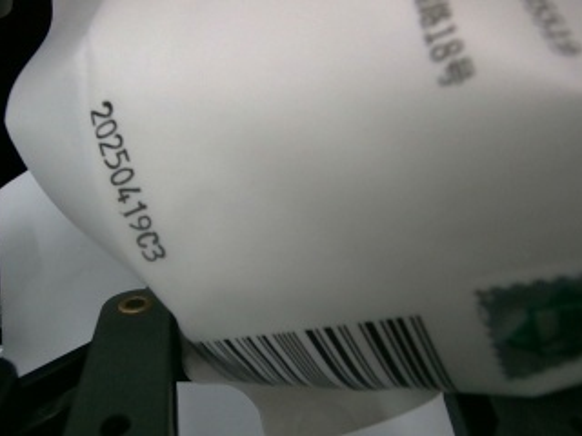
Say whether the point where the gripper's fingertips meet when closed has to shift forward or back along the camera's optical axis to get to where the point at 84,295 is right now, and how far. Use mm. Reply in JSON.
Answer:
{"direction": "forward", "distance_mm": 104}

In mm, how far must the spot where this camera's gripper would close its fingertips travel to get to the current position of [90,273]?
168

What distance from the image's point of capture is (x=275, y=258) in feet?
0.198

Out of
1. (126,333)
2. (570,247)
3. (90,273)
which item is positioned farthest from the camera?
(90,273)

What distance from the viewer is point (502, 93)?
1.80 inches

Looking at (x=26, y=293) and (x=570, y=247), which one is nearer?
(x=570, y=247)

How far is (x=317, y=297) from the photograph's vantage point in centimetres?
6.1

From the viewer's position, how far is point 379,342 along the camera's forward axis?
6.2cm

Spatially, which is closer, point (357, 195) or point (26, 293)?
point (357, 195)

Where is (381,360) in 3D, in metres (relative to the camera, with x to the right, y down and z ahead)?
(0.014, 0.023, 0.064)

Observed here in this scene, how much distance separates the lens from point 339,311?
61 mm

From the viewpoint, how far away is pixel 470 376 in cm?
6.2

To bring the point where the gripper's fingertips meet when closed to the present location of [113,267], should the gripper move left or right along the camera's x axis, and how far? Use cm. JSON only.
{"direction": "left", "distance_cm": 10.4}

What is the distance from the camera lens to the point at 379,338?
0.062 meters

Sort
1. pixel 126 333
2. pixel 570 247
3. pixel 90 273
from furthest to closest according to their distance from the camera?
pixel 90 273, pixel 126 333, pixel 570 247

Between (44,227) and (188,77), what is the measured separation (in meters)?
0.275

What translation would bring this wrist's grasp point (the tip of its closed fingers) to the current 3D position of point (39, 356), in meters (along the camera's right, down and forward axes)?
(-0.133, 0.067, 0.085)

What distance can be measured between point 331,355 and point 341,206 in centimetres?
2.6

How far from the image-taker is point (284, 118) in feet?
0.173

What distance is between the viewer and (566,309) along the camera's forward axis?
53 mm

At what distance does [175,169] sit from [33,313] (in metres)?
0.218

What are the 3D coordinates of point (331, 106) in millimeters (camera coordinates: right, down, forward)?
(5, -14, 51)

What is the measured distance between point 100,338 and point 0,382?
0.052 feet

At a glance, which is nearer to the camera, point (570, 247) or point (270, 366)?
point (570, 247)

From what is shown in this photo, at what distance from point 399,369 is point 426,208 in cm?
2.9

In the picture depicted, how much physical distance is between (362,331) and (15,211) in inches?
13.19

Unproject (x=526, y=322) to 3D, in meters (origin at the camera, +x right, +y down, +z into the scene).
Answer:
(0.031, 0.014, 0.055)
